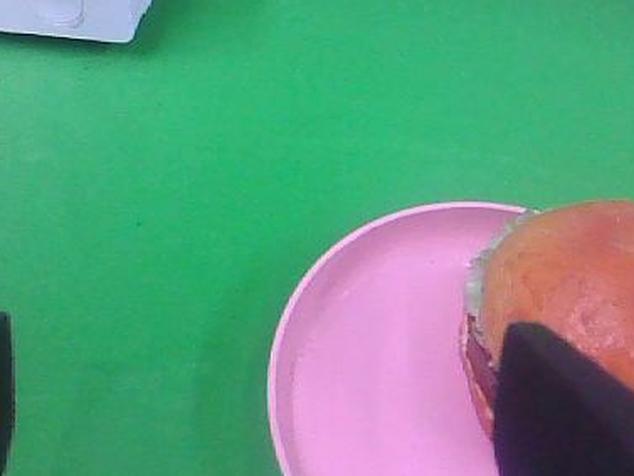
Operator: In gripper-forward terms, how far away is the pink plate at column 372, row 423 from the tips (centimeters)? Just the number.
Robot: 20.2
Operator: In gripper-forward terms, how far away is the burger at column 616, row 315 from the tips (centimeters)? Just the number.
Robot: 14.5
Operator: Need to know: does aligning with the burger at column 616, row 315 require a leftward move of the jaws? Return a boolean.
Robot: false
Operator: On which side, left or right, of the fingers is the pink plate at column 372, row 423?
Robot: right
